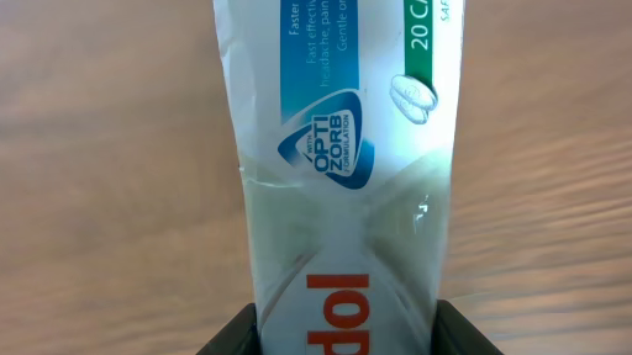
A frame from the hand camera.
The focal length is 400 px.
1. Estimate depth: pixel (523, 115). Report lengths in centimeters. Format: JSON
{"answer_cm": 22}
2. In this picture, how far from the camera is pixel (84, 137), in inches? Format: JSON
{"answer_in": 10}
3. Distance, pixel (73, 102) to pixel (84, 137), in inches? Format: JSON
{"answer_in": 1}
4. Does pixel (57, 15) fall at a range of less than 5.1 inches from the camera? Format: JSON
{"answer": false}
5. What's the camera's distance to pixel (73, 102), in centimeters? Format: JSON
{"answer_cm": 27}
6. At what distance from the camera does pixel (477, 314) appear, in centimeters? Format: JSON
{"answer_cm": 21}
